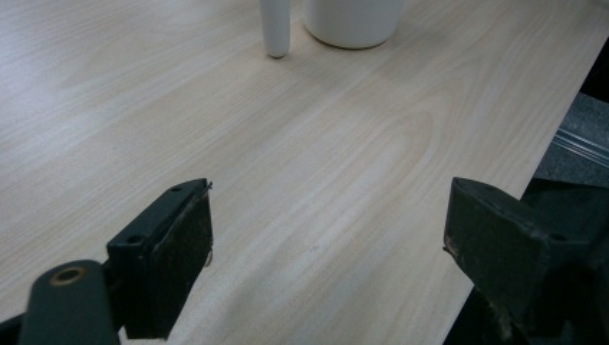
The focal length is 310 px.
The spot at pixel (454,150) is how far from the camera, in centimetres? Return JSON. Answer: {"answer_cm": 16.9}
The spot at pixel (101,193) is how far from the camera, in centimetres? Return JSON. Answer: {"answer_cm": 14.8}
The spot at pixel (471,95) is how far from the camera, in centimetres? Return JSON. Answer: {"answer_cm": 19.6}
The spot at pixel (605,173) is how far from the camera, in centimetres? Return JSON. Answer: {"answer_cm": 88.7}
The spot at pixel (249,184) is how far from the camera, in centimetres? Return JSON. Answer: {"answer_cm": 15.3}
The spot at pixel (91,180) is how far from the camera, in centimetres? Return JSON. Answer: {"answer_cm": 15.2}
